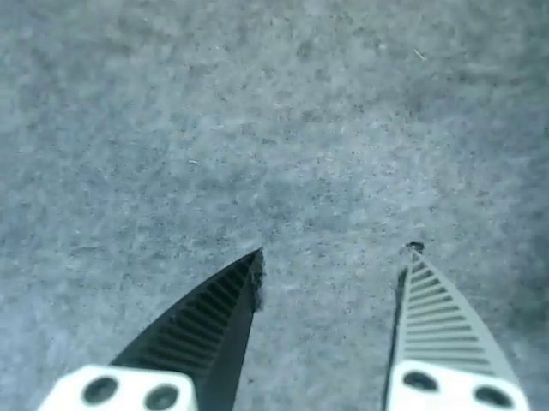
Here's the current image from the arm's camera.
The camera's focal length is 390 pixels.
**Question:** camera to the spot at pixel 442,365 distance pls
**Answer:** 0.080 meters.

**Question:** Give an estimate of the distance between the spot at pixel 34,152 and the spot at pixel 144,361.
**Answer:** 0.118 meters.

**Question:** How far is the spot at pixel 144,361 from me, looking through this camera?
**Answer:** 0.083 meters.

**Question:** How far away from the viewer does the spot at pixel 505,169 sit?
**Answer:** 0.147 meters.

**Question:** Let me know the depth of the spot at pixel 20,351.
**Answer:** 0.159 meters.

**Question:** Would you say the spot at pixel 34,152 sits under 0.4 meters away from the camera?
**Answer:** Yep.

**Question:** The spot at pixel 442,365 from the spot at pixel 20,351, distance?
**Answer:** 0.162 meters.

